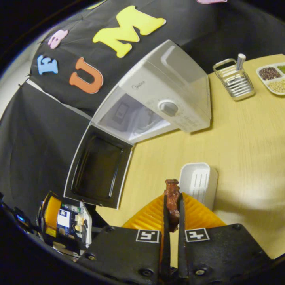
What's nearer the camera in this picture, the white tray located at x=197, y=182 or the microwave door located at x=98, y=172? the white tray
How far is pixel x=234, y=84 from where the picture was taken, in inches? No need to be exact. 9 in
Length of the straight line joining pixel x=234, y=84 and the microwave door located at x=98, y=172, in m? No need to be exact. 0.58 m
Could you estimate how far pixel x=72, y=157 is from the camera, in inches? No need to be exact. 41 in
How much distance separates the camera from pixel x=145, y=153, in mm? 510 mm
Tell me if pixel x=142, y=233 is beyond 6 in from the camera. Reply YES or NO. NO
